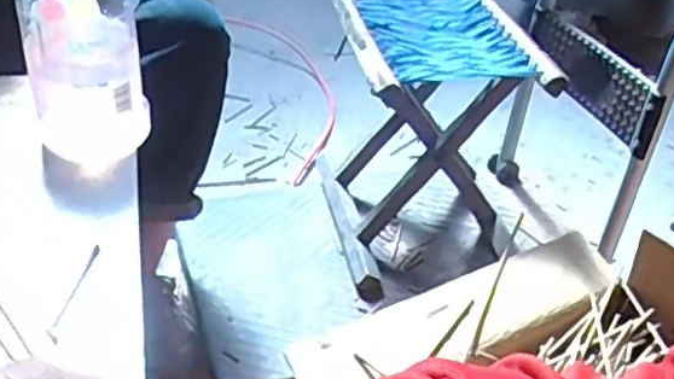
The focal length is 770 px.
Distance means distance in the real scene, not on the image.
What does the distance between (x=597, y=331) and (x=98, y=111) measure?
21.95 inches

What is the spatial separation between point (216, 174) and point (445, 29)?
0.551 m

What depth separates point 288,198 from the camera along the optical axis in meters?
1.194

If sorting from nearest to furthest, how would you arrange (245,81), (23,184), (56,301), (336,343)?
(56,301) → (23,184) → (336,343) → (245,81)

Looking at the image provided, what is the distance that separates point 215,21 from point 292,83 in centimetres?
84.0

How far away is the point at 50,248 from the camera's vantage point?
578 millimetres

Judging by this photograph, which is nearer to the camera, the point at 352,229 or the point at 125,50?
the point at 125,50

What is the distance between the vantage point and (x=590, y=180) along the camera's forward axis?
4.755 ft

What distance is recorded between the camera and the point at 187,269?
1.039 metres

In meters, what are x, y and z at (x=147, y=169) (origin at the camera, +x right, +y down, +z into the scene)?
(-0.231, -0.025, 0.946)

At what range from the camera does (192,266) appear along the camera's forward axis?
103.6 cm

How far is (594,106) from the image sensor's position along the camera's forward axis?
102.7 centimetres

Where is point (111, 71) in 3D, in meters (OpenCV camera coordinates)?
(-0.189, -0.099, 0.647)

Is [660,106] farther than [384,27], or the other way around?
[384,27]

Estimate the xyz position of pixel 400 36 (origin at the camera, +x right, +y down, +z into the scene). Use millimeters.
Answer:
(87, -209, 1042)

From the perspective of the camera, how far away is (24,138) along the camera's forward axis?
2.262ft

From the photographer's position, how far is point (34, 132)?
2.273ft

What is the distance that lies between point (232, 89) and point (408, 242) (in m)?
0.680

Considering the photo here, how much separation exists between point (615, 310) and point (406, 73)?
0.367m

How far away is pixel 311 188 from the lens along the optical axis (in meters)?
1.232

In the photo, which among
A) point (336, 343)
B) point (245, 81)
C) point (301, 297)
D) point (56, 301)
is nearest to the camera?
point (56, 301)

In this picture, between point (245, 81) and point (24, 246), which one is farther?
point (245, 81)

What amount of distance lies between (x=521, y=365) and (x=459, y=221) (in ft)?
2.750
